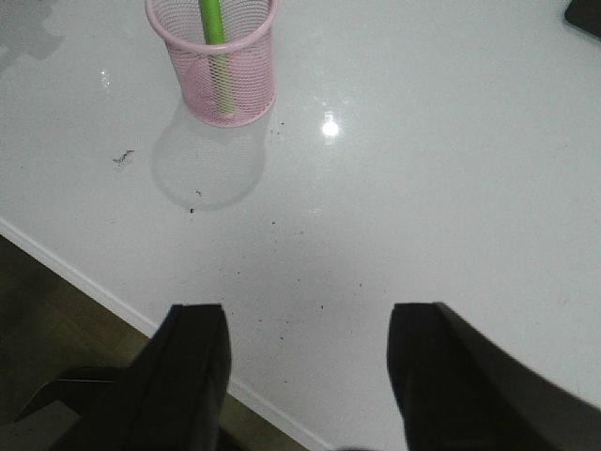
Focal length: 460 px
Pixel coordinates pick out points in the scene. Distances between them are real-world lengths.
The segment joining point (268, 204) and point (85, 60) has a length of 22 cm.
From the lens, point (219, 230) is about 36 cm away.
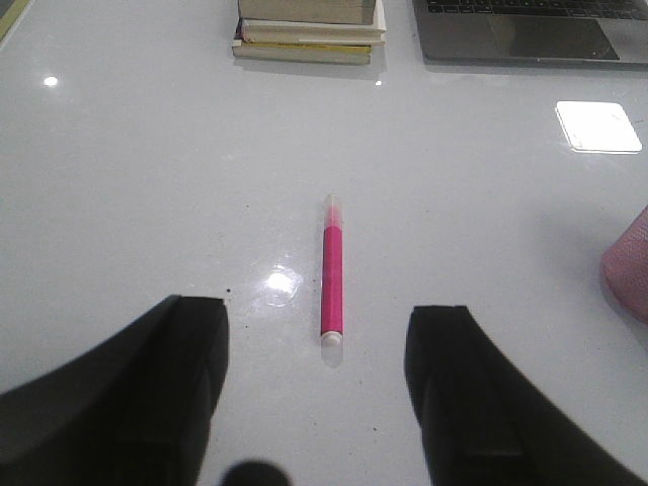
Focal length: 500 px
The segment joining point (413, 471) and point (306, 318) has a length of 12 cm.
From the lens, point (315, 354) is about 35 cm away.
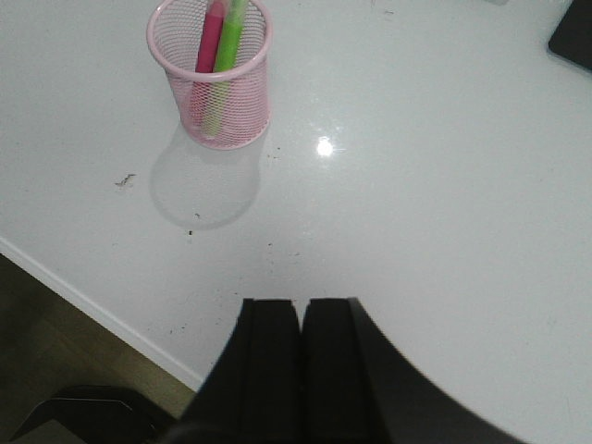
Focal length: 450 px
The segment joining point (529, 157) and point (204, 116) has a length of 28 cm.
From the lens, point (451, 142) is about 41 cm away.
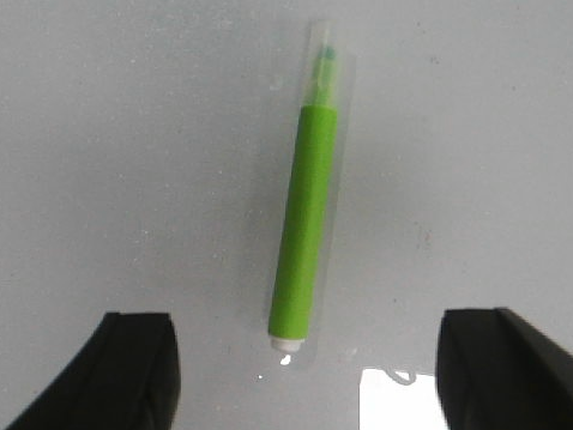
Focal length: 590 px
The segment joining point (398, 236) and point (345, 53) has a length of 8 cm.
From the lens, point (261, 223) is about 25 cm away.
